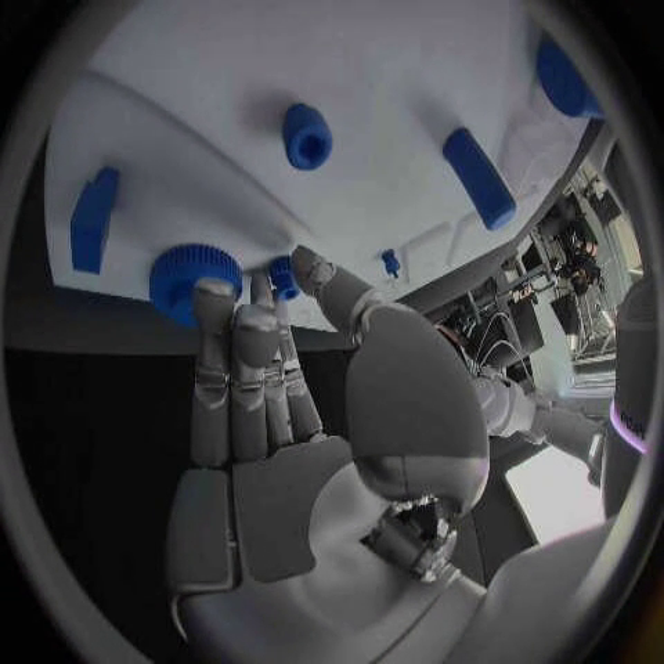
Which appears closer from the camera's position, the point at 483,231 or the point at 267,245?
the point at 267,245

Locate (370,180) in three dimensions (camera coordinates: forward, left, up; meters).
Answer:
(0.082, -0.022, 0.061)

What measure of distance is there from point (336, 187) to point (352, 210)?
0.071 ft

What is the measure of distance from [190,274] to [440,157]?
5.58 inches

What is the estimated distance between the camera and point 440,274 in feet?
0.892

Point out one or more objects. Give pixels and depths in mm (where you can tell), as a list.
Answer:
- blue gear (191, 273): 83 mm
- short cylinder (309, 137)
- bar (479, 179)

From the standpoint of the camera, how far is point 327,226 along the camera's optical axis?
10.1 cm

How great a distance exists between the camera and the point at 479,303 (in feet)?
3.339

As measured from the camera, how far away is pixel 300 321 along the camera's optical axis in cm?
25.2

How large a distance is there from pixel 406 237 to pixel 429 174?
0.065m

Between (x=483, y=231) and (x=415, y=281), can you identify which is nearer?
(x=483, y=231)

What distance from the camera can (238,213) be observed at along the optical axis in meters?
0.080

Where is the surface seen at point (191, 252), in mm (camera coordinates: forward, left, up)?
(81, 72, 34)

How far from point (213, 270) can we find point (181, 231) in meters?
0.025

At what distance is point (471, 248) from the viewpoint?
0.675 feet

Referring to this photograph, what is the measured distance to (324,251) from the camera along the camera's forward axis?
133 millimetres

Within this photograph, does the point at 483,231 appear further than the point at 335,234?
Yes

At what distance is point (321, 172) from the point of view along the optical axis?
0.069m
